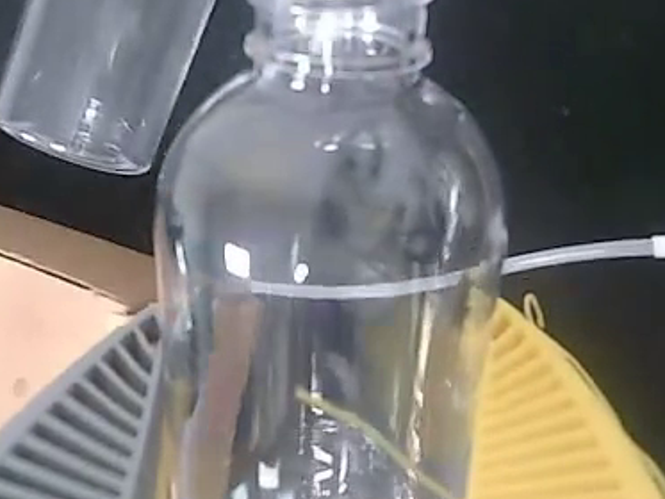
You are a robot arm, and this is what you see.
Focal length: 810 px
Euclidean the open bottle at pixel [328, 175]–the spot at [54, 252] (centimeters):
12.7
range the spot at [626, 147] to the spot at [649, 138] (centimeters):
0.5
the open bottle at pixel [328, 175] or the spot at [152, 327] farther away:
spot at [152, 327]
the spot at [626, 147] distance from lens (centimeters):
18.6
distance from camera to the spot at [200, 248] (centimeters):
12.2
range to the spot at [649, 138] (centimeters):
18.3
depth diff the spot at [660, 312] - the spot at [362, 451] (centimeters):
5.6
